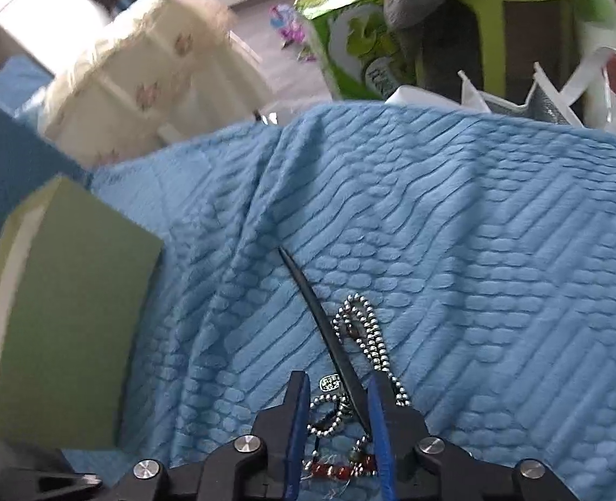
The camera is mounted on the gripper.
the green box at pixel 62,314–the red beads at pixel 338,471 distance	19.6 centimetres.
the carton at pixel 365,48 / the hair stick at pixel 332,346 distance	67.7 centimetres.
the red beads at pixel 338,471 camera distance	13.9 centimetres.
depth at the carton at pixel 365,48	61.9 centimetres.
